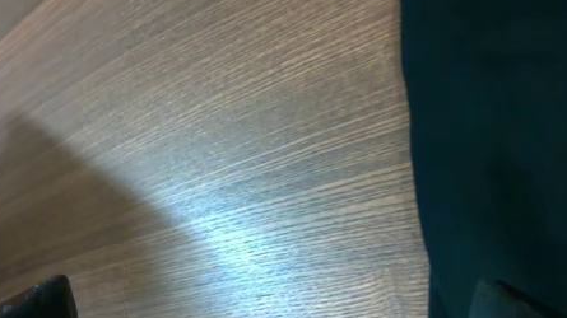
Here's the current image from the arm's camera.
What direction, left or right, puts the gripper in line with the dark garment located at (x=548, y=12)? Right, that's it.
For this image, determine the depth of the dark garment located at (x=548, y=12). About 15.7 cm from the camera.
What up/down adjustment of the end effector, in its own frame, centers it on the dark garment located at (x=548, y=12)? Move the gripper 5.3 cm up.
